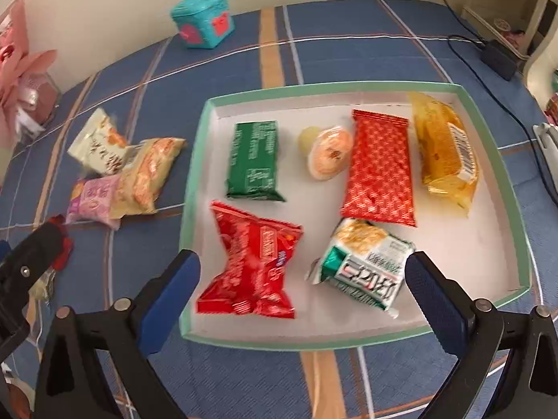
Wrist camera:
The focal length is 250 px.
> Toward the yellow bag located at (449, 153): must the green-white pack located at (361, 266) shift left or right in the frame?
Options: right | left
right
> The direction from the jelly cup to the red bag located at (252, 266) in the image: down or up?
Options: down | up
down
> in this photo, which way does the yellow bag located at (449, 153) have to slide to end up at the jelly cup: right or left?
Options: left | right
left
